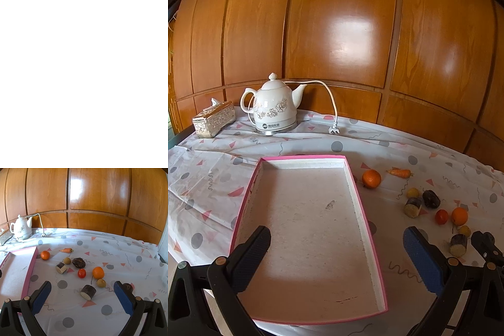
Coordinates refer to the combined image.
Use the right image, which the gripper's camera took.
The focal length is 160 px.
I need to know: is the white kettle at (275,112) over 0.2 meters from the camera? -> Yes.
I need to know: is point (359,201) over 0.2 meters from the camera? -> Yes.
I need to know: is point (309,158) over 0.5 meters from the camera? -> No.
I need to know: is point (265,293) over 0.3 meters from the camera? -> No.
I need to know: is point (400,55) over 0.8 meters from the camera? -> No.
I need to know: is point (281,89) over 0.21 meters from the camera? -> Yes.
